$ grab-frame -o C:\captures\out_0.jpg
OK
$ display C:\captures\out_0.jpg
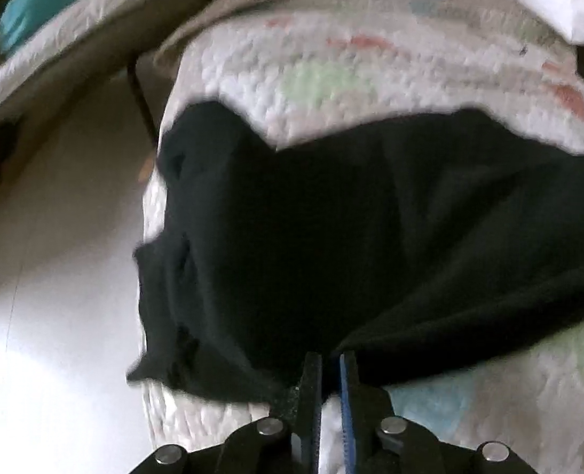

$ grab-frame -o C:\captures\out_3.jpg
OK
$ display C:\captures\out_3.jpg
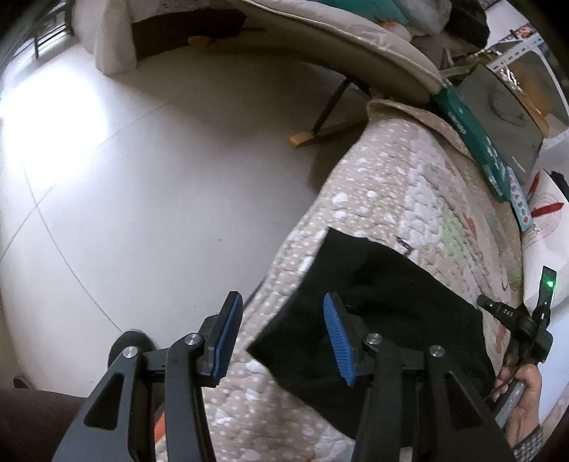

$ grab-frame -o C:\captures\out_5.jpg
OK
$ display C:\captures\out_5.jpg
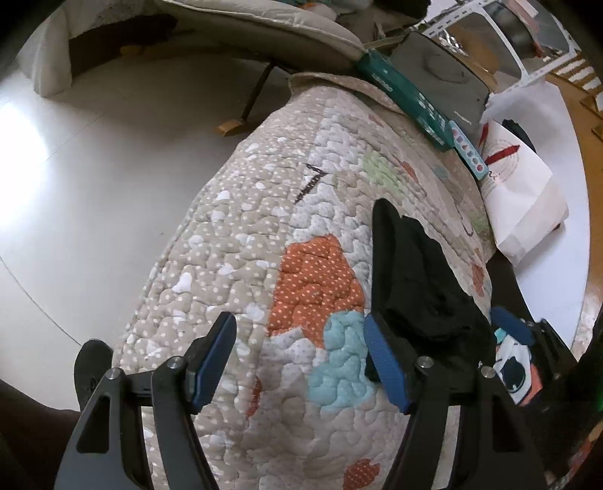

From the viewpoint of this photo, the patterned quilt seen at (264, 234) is 7.3 inches away.
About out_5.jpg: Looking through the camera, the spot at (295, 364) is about 5.7 inches away.
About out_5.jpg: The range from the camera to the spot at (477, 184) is 23.6 inches.
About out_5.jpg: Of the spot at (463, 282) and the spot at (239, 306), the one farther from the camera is the spot at (463, 282).
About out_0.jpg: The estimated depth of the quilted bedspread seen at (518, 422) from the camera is 4.9 inches.
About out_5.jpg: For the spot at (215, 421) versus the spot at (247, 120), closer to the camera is the spot at (215, 421).
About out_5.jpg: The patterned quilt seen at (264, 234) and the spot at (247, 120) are 22.9 inches apart.
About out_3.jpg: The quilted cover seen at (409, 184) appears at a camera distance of 9.4 inches.
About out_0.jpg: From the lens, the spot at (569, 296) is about 5.6 inches away.
